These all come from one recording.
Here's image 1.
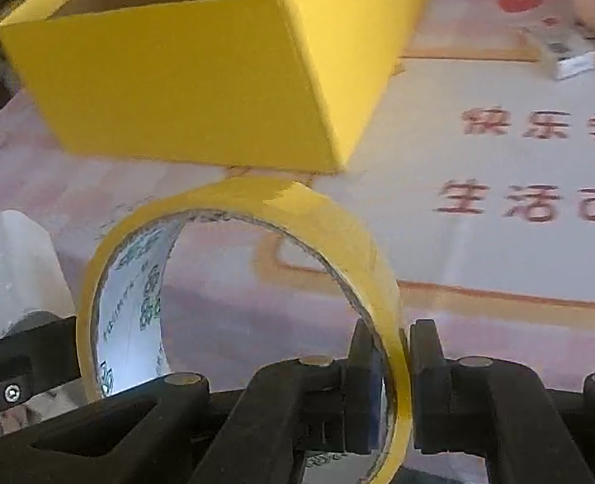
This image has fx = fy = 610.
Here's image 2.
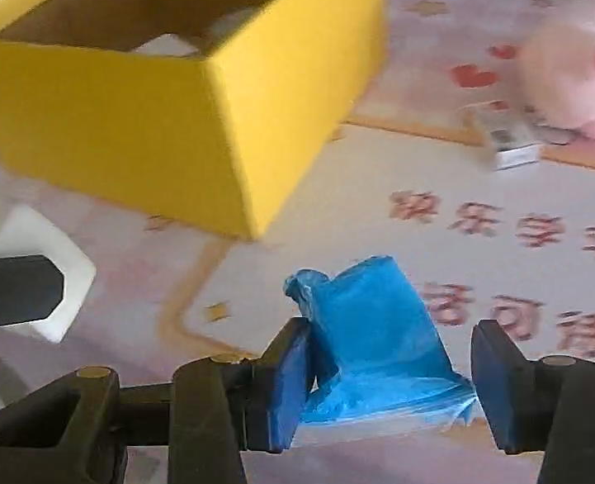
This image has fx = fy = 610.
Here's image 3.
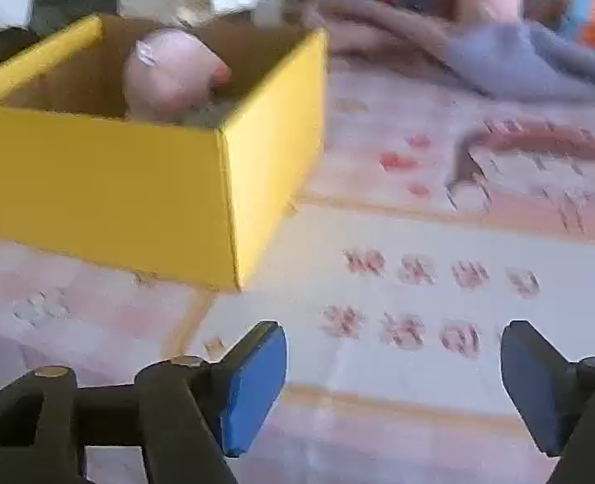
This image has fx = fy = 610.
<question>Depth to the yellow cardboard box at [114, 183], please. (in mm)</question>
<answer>Around 385mm</answer>
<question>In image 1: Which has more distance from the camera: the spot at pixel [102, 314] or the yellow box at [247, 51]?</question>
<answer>The yellow box at [247, 51]</answer>
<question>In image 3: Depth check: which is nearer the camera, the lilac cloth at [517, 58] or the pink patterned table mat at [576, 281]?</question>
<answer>The pink patterned table mat</answer>
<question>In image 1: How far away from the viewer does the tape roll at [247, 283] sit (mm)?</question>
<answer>Around 321mm</answer>
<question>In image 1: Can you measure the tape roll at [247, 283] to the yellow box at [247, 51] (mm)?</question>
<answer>Around 118mm</answer>
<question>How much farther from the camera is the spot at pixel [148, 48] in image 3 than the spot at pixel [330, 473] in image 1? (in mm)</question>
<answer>344mm</answer>
